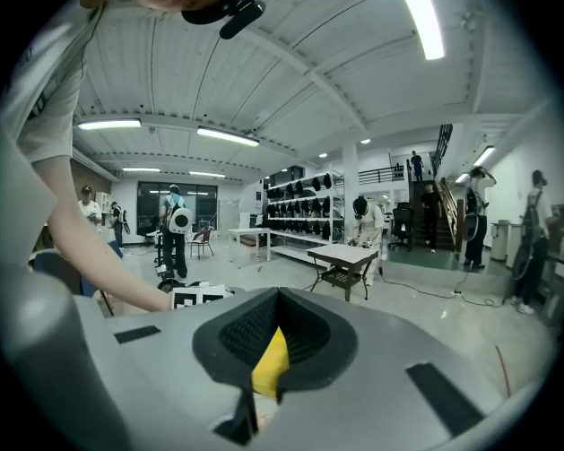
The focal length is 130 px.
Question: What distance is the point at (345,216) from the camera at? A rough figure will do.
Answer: 248 cm

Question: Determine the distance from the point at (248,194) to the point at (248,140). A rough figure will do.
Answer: 329 cm

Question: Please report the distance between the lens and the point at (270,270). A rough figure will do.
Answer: 255 cm

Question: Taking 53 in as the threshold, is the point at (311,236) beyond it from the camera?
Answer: yes

